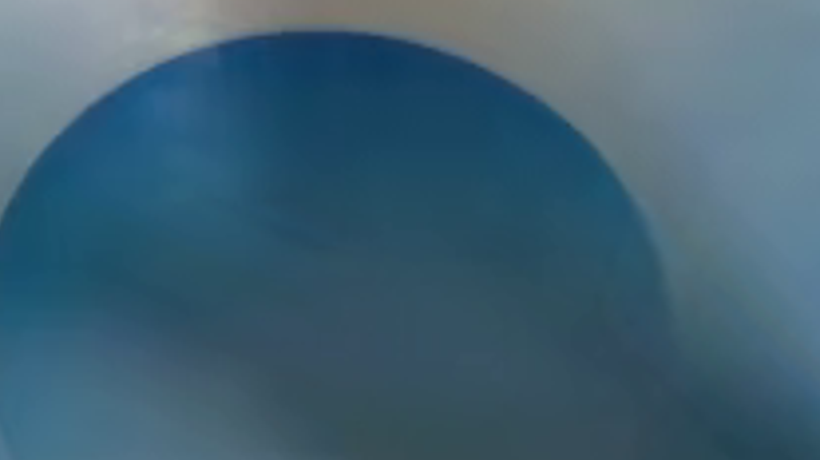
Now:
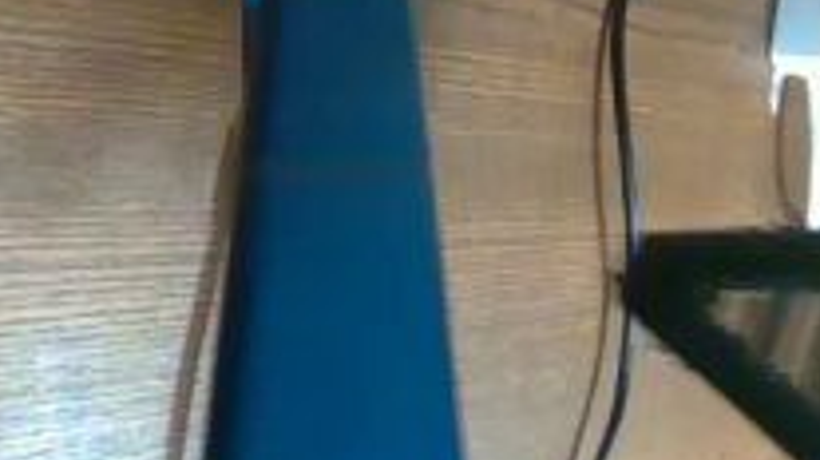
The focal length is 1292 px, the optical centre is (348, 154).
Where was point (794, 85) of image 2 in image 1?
hidden
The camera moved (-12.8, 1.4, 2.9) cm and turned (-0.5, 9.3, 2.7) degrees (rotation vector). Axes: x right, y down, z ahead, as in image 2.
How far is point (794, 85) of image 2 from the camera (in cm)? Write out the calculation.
In image 1: hidden, so can't triangulate
Depth by eye ~ 57.1 cm
